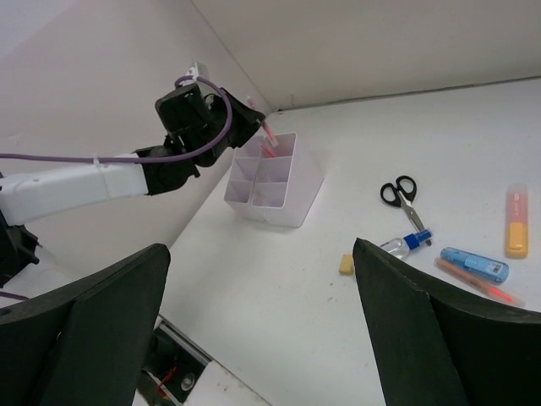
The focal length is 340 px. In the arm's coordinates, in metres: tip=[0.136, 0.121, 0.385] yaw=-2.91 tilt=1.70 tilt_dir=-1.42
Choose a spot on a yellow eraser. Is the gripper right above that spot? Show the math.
Yellow eraser: pixel (347, 266)
Going straight down, the gripper lands: below the image
Offset right in the image: about -0.069 m
Offset up in the image: about 0.257 m
Image right, in the arm's axes = (cos(yaw), sin(yaw)) = (cos(-2.91), sin(-2.91)) = (-0.973, -0.230)
Image up, in the arm's axes = (-sin(yaw), cos(yaw)) = (0.230, -0.973)
Move = offset right * image right + offset up * image up = -0.069 * (-0.973, -0.230) + 0.257 * (0.230, -0.973) = (0.126, -0.234) m
Target = tip + move = (0.136, 0.121) + (0.126, -0.234) = (0.262, -0.113) m
Distance to move = sqrt(0.126^2 + (-0.234)^2) = 0.266 m
Lined up (within 0.02 m)? 0.266 >= 0.02, so no
